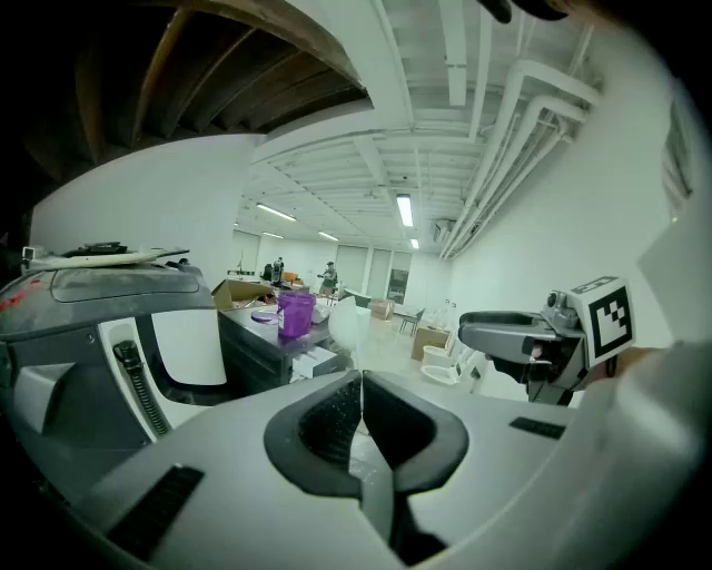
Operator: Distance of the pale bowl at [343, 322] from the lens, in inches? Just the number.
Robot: 5.1
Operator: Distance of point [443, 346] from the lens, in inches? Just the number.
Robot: 110.5
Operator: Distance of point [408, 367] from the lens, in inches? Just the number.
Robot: 102.7
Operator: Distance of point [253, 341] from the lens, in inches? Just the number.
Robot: 23.3
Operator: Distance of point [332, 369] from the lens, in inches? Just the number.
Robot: 24.0
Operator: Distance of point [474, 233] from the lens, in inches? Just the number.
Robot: 109.3
